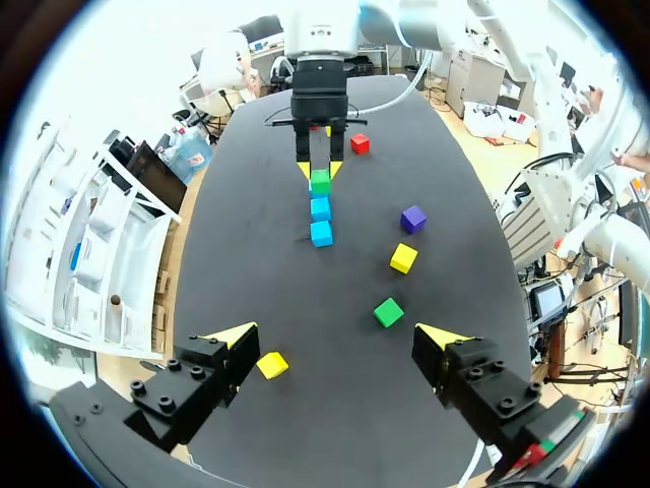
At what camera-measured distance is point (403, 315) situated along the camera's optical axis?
299 millimetres

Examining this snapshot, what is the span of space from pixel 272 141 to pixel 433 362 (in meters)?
0.591

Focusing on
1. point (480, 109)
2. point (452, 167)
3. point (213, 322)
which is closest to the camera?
point (213, 322)

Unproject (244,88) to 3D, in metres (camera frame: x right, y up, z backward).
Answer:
(-0.871, 1.529, -1.487)

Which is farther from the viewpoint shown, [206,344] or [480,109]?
[480,109]

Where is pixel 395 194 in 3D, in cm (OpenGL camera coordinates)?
(11.4, 10.2, -38.4)

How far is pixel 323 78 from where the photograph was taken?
204 mm

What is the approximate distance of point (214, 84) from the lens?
130.9cm

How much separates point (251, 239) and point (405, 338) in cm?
32.5

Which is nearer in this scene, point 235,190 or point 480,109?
point 235,190

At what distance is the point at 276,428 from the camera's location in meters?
0.248

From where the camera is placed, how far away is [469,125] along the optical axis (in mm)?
1400

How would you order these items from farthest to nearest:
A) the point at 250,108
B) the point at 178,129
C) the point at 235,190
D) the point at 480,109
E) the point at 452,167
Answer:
the point at 178,129
the point at 480,109
the point at 250,108
the point at 235,190
the point at 452,167

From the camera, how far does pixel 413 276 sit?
0.320m

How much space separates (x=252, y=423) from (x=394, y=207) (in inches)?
18.22

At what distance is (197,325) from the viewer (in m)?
0.339

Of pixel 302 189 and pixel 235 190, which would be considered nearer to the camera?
pixel 302 189

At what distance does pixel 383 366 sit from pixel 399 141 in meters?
0.462

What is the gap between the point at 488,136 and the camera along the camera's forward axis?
1.409m

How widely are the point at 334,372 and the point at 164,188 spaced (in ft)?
6.491

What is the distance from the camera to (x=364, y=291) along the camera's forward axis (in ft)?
1.060

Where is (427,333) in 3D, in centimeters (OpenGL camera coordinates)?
(4.5, -4.2, -9.2)

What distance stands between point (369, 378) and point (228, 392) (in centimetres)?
26.0
